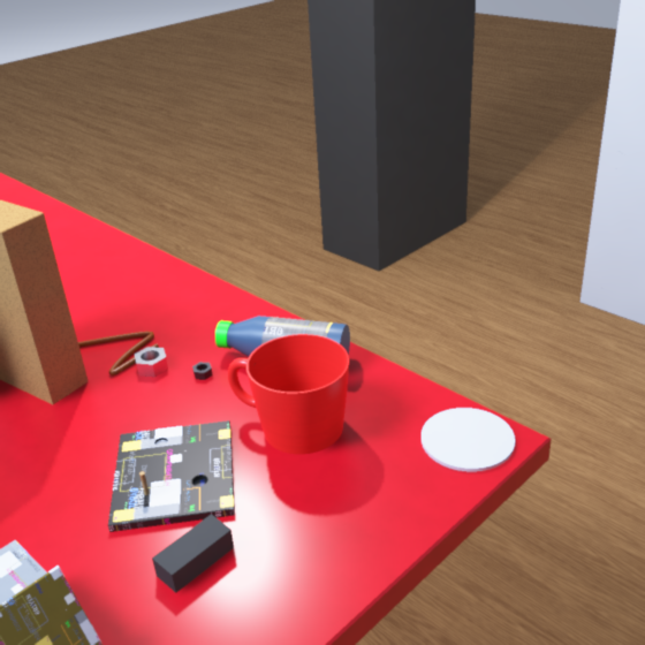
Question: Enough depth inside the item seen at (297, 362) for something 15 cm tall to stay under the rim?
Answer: No.

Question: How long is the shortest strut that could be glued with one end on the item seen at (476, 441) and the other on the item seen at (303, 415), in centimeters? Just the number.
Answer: 8

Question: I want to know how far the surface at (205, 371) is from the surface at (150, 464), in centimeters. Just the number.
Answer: 15

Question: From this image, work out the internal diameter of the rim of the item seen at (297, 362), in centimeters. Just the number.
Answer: 9

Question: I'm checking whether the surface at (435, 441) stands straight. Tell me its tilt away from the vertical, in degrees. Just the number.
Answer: 90

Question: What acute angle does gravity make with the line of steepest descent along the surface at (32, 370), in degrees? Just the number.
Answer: 0

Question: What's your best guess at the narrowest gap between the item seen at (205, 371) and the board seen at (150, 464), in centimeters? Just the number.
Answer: 8

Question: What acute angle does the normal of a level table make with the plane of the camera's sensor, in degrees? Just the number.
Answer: 32

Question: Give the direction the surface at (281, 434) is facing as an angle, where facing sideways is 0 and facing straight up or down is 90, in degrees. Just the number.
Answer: 8

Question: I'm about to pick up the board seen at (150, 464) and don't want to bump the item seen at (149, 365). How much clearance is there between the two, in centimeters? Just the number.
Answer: 10

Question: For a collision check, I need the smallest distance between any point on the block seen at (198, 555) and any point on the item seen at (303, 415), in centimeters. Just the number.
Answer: 11

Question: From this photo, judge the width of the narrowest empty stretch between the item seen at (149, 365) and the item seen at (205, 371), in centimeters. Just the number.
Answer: 3

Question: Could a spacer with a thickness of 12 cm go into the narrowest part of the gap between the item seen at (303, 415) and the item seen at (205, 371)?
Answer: No.

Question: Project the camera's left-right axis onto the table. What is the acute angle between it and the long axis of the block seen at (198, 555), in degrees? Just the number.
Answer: 47

